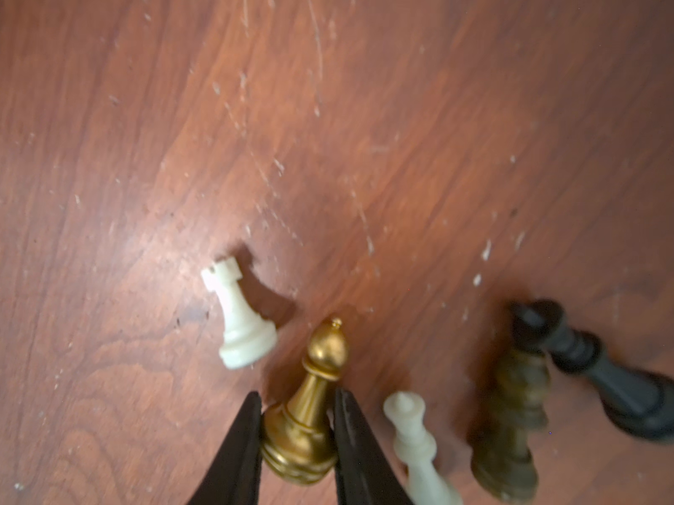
The surface at column 329, row 337 from the surface at column 492, row 112, distance?
A) 2.7 centimeters B) 7.3 centimeters C) 5.2 centimeters D) 3.7 centimeters
Answer: B
How far is the surface at column 614, row 207 located from the surface at column 196, row 97?
A) 11.9 centimeters B) 24.3 centimeters C) 49.4 centimeters
Answer: A
Give the depth of the surface at column 340, row 176 relative to the camera.
A) 3.2 centimeters B) 8.2 centimeters C) 5.1 centimeters D) 13.2 centimeters
Answer: B
Check whether the distance from the camera to the surface at column 35, row 48 exceeds 20 centimeters.
A) No B) Yes
Answer: A
Depth reading at the surface at column 492, row 112?
A) 8.0 centimeters B) 4.5 centimeters C) 1.4 centimeters D) 2.5 centimeters
Answer: A
I'd like the distance from the camera to the surface at column 196, row 97.
A) 16.1 centimeters B) 3.5 centimeters C) 1.6 centimeters D) 7.5 centimeters
Answer: D
The surface at column 614, row 207 — depth?
A) 8.8 centimeters B) 18.0 centimeters
Answer: A
Depth to the surface at column 329, row 337, please.
A) 5.4 centimeters B) 3.4 centimeters C) 8.7 centimeters D) 14.0 centimeters
Answer: C
